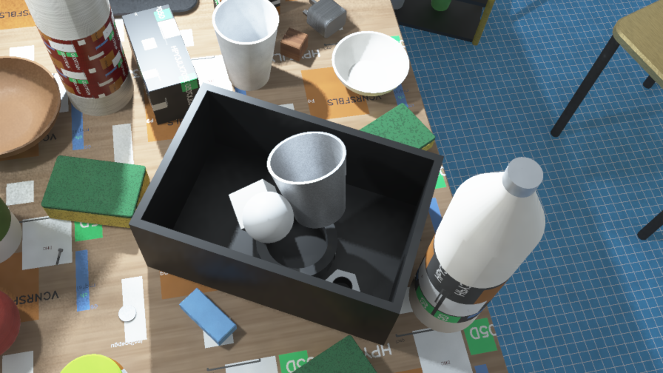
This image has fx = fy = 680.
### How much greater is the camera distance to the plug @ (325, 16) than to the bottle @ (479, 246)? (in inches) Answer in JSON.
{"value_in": 15.0}

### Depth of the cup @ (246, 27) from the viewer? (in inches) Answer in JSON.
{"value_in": 37.0}

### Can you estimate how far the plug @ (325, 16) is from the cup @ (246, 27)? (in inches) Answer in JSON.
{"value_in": 4.9}

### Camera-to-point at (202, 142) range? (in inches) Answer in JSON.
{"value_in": 33.9}

